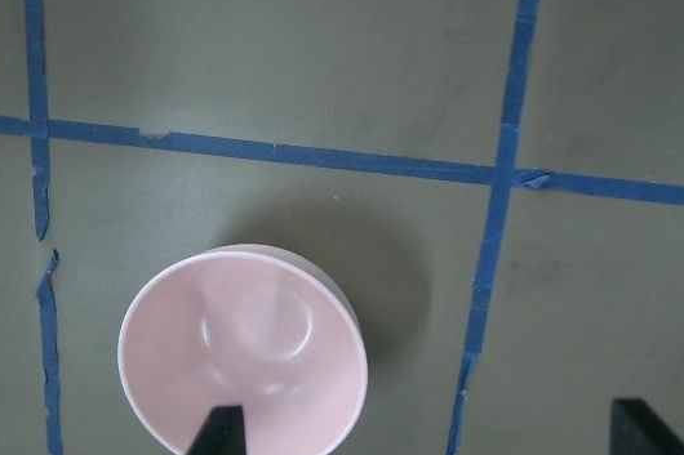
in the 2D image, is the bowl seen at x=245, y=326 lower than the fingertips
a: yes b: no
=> b
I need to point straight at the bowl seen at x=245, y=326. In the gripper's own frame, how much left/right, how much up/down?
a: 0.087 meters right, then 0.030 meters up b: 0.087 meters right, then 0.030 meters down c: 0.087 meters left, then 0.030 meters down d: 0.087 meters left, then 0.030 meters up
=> c
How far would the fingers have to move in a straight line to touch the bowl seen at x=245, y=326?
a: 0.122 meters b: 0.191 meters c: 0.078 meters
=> b
